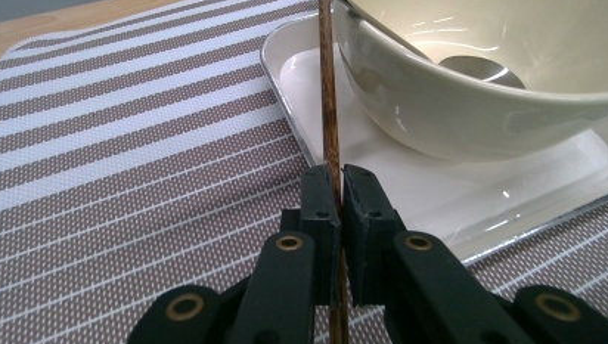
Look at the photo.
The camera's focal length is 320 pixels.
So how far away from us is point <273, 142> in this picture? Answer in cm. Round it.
16 cm

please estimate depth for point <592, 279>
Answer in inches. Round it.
5 in

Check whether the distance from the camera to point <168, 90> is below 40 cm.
yep

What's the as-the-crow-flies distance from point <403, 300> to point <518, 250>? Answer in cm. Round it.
9 cm

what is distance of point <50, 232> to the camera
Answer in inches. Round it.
5 in

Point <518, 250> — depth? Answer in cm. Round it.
13 cm

